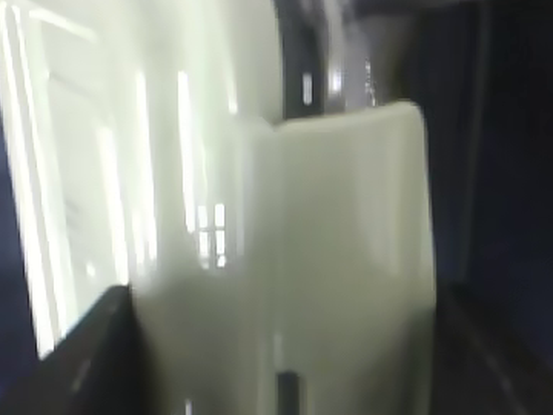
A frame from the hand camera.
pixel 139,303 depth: 10.5cm
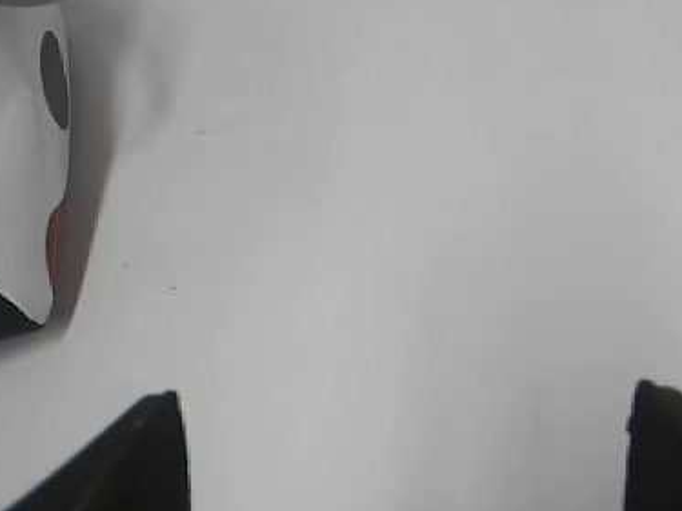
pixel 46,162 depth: 40.7cm
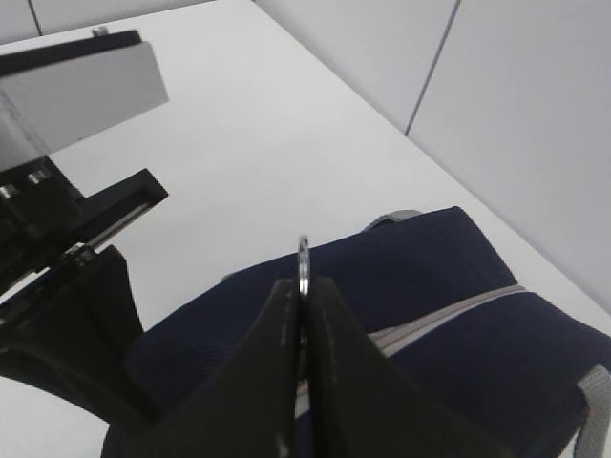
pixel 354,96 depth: 69.9cm
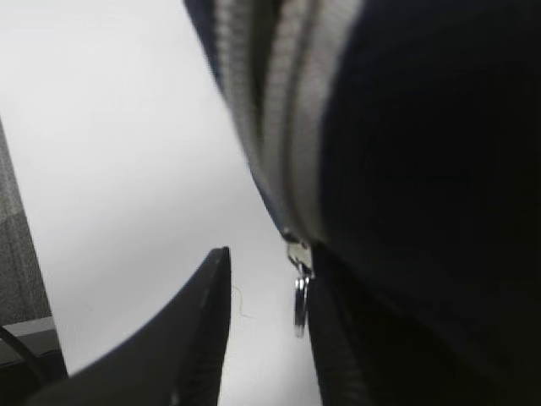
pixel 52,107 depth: 25.6cm
